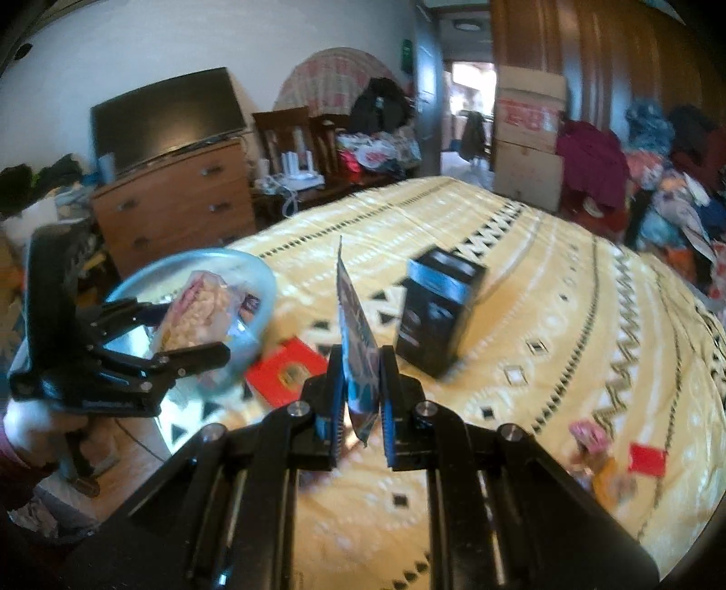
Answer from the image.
please estimate depth for the point at [356, 245]
~29.9 inches
i need the depth for the point at [352, 154]
~73.3 inches
Depth estimate for the point at [153, 165], please.
~35.4 inches
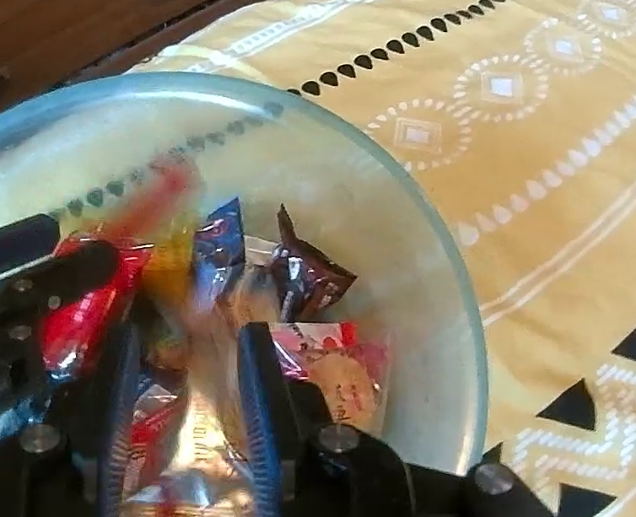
please estimate depth for the point at [104, 476]
~2.9 inches
i need the depth for the point at [350, 459]
~3.2 inches
Depth estimate for the point at [331, 6], please.
~18.7 inches
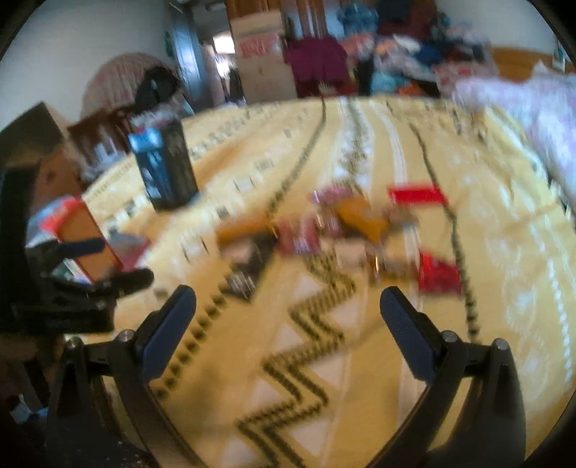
please estimate depth for the point at [244, 184]
~18.9 inches
i need the depth for the point at [336, 348]
~8.0 inches
Depth estimate for the point at [151, 213], please.
~17.7 inches
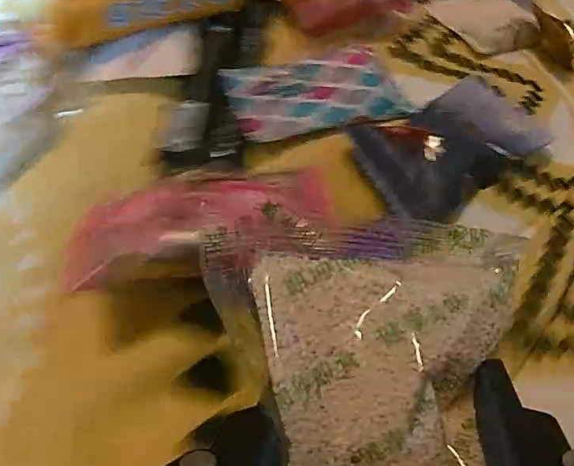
please estimate depth for the point at [478, 358]
~4.0 inches
i need the depth for the point at [329, 378]
~3.9 inches
Depth estimate for the point at [116, 102], please.
~7.3 inches
